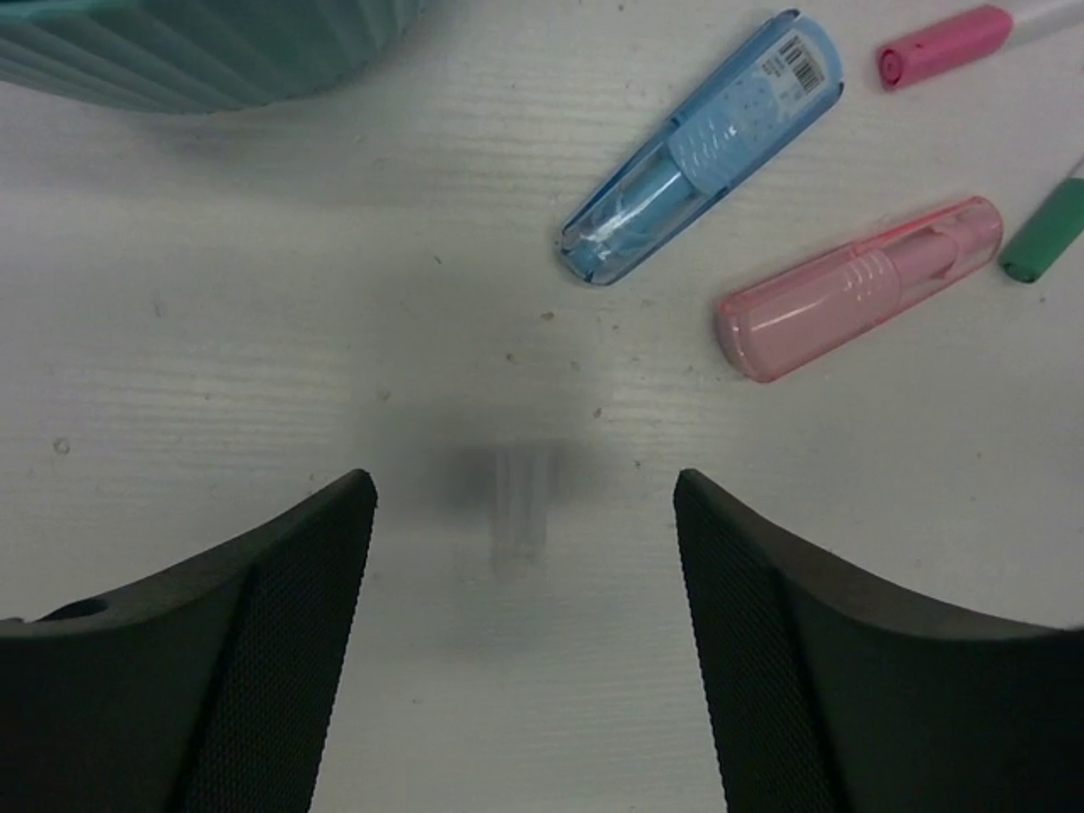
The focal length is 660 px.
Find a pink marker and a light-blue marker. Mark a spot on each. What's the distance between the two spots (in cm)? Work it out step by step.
Pink marker: pixel (791, 317), depth ≈ 18.0 cm
Light-blue marker: pixel (781, 80), depth ≈ 16.3 cm
Gap in the image plane ≈ 5.7 cm
Depth gap = 18.0 − 16.3 = 1.7 cm
Straight-line distance = √(gap in the image plane² + depth gap²) = √(5.7² + 1.7²) = 5.9 cm
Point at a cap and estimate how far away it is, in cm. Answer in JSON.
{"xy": [966, 38], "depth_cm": 17.1}
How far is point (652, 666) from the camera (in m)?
0.216
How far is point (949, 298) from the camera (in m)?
0.199
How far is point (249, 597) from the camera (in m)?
0.090
